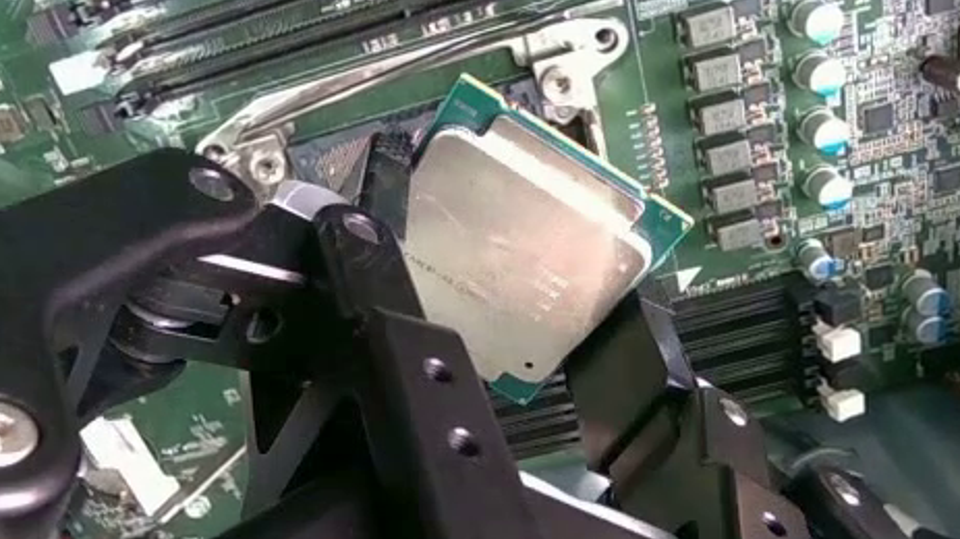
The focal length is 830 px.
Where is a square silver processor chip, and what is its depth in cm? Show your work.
Position in the image: (523, 245)
Opposite edges: (420, 157), (598, 322)
Size in the image = √((598 − 420)² + (322 − 157)²) = 243 px
Physical size ≈ 4.4 cm
Distance = focal length × physical size / size in the image = 830 × 4.4 / 243 = 15.0 cm
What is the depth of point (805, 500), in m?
0.115
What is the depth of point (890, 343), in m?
0.223
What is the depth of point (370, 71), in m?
0.184
